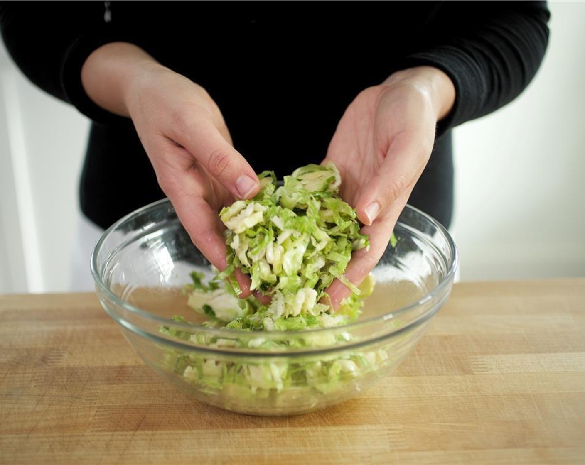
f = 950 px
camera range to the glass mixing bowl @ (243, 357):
60.9 centimeters
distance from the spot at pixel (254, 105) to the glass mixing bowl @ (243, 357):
34.1 centimeters
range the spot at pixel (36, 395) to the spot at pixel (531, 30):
54.4 centimeters
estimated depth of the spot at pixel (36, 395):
70.7 centimeters
